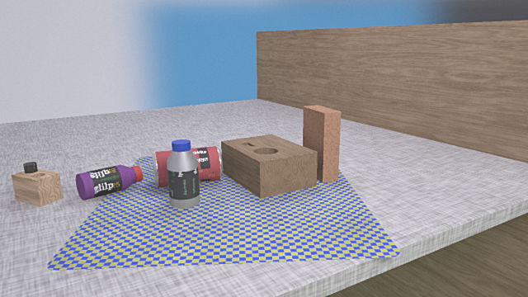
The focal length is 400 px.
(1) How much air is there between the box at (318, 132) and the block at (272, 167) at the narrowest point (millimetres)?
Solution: 18 millimetres
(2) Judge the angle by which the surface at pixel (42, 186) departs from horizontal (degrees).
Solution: 90 degrees
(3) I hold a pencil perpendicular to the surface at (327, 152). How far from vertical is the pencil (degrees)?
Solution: 90 degrees
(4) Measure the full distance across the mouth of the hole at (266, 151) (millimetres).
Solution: 45 millimetres
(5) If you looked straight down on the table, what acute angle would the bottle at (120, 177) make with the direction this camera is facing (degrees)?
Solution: 48 degrees
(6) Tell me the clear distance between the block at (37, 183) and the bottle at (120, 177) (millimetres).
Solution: 23 millimetres
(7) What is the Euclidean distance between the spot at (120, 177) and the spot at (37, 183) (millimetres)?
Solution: 127 millimetres
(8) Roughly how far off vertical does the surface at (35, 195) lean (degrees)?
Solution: 1 degree
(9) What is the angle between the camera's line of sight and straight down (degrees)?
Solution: 75 degrees
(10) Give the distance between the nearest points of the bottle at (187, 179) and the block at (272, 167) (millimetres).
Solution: 91 millimetres
